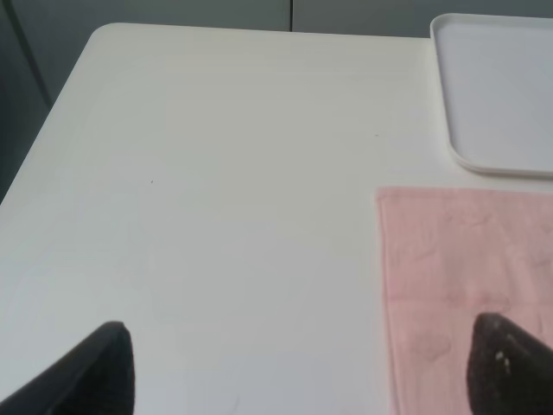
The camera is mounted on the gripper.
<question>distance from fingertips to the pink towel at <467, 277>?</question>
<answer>28.8 cm</answer>
